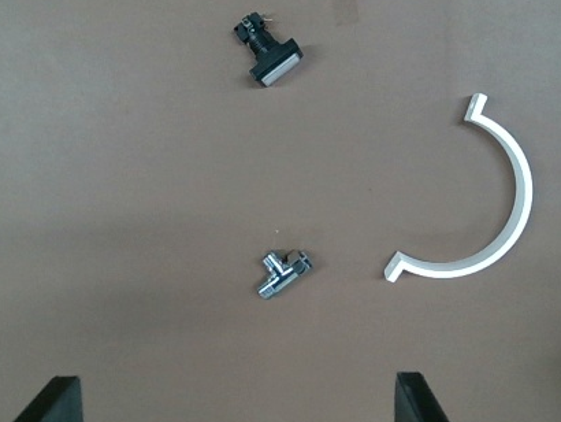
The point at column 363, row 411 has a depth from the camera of 56 centimeters.
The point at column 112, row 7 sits 51 centimeters from the camera.
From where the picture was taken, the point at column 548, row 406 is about 54 centimeters away.
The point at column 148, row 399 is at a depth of 57 centimeters.
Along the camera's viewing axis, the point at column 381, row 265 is 53 centimeters out.
